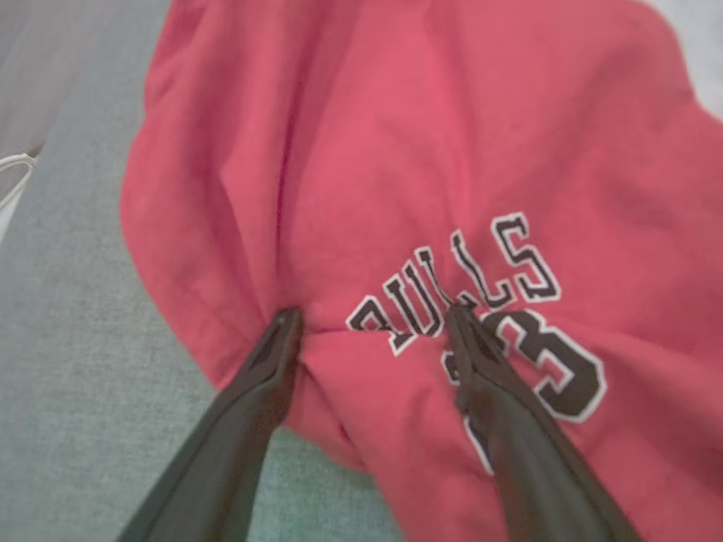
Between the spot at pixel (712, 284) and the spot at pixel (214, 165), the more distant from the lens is the spot at pixel (214, 165).
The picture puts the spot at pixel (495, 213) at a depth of 0.091 m.
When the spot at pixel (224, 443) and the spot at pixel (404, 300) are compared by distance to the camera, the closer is the spot at pixel (224, 443).
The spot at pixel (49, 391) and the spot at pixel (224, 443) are 0.114 m apart.
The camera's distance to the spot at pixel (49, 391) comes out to 0.132 m.
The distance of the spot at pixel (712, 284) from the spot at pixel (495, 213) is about 0.049 m.
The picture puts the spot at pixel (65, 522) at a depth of 0.113 m.
